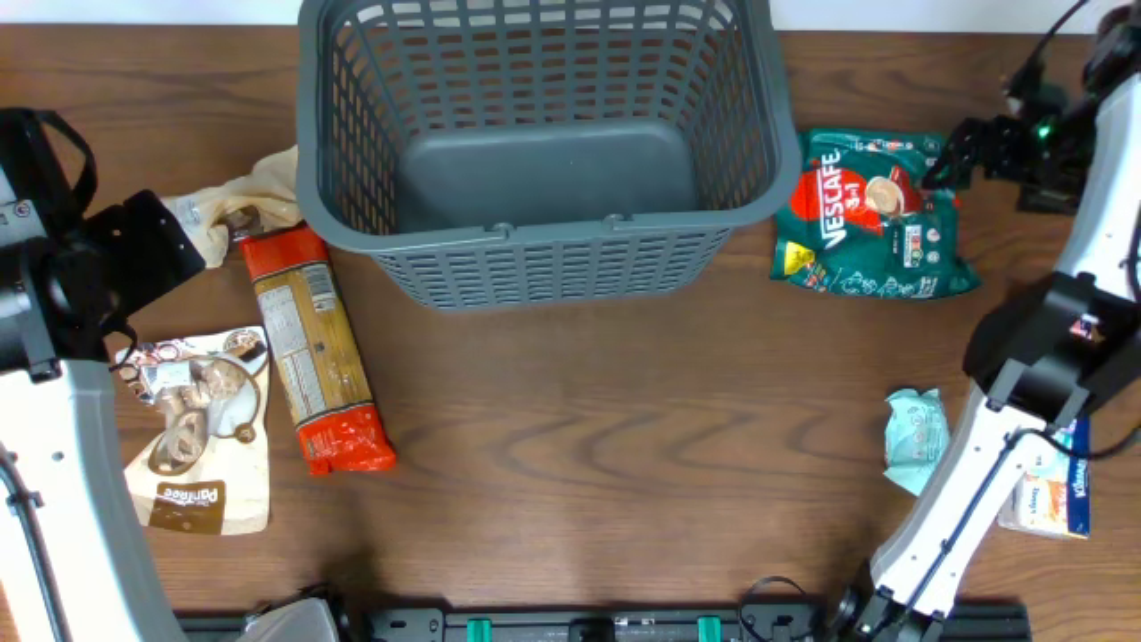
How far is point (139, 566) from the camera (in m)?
0.398
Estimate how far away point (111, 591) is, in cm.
37.0
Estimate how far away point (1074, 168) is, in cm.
73.0
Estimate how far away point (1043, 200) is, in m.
0.784
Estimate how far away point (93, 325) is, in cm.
41.9
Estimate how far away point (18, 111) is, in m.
0.436
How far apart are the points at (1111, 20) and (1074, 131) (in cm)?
10.7
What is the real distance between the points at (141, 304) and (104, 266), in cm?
8.7
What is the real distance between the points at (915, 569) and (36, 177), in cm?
68.2
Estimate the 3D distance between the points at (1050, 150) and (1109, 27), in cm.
11.2
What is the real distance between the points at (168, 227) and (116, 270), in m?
0.077
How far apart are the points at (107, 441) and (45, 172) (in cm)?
15.7
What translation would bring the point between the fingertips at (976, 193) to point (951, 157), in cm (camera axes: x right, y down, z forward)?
-4.5, -3.0, -3.9
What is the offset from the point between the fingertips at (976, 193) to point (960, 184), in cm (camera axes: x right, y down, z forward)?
-5.5, 0.4, -8.0
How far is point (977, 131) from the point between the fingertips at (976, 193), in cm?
9.8
